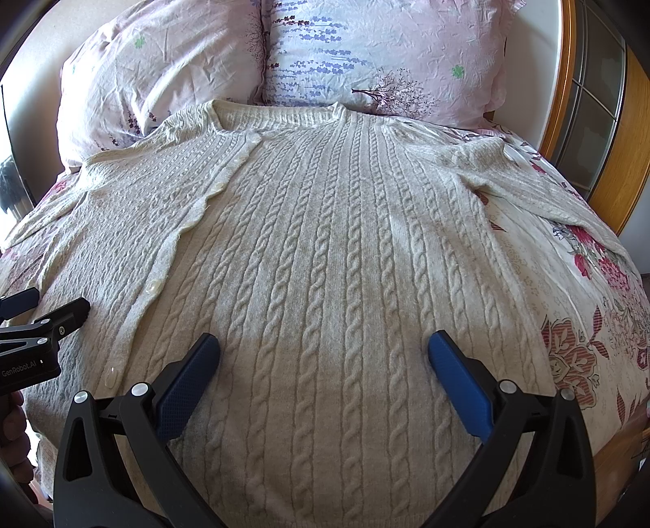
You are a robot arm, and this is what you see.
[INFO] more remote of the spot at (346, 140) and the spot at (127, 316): The spot at (346, 140)
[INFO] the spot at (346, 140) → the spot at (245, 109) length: 190 mm
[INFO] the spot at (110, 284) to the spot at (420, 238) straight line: 208 mm
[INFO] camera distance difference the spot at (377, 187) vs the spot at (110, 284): 67 mm
